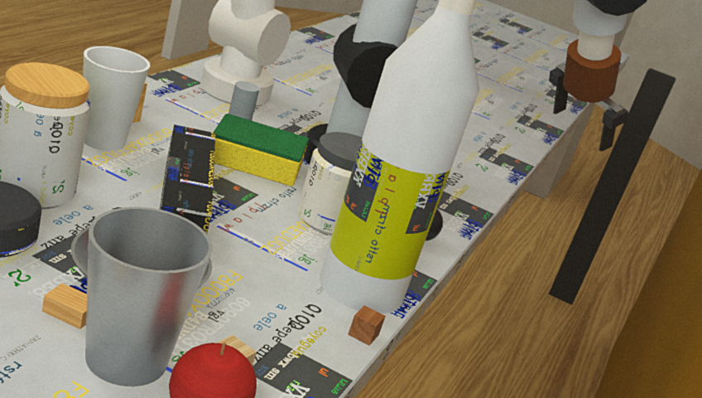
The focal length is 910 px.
The block at (66, 305) sits 73 cm from the camera.
The sponge at (259, 149) lies at a distance from the cup at (137, 297) of about 43 cm.
The depth of pixel (295, 390) is 74 cm.
In the real scene, the block at (66, 305) and the bottle at (403, 162) are separated by 31 cm, point to point.
The photo places the bottle at (403, 162) at a depth of 81 cm.
From the look of it, the cup at (137, 297) is 64 cm from the camera.
